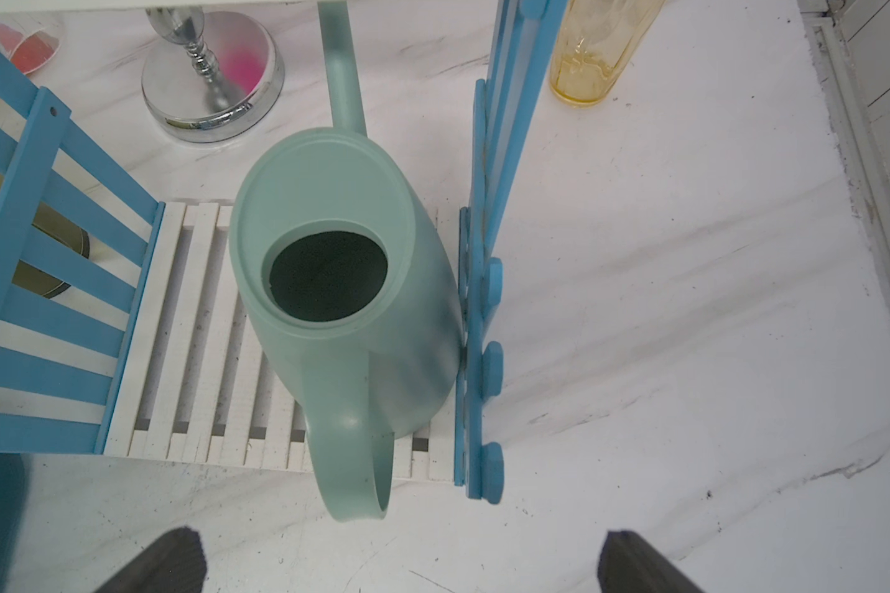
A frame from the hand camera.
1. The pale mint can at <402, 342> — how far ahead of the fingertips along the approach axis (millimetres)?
100 mm
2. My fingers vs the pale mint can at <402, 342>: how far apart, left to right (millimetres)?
3 mm left
